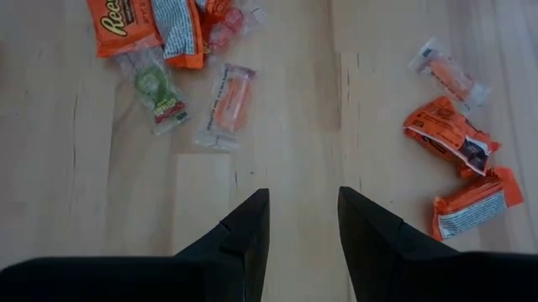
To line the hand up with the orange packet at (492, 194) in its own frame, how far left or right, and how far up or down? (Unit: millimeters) You'd move 163 millimeters to the right and 50 millimeters down.
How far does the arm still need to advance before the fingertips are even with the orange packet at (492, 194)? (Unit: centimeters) 9.3 centimeters more.
